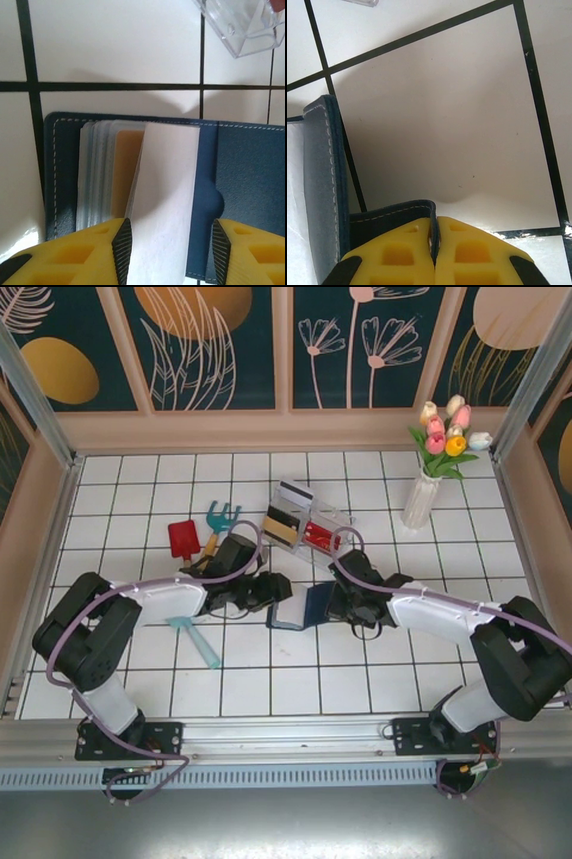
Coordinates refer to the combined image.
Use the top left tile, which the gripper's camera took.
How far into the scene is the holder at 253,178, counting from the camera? 5.5 in
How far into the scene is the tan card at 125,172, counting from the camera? 3.9 in
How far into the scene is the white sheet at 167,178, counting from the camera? 4.3 in
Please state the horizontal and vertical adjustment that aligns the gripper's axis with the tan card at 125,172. left 0.8 in and up 0.7 in
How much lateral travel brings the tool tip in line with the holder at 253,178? right 1.9 in
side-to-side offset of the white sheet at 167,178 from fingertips left 0.1 in
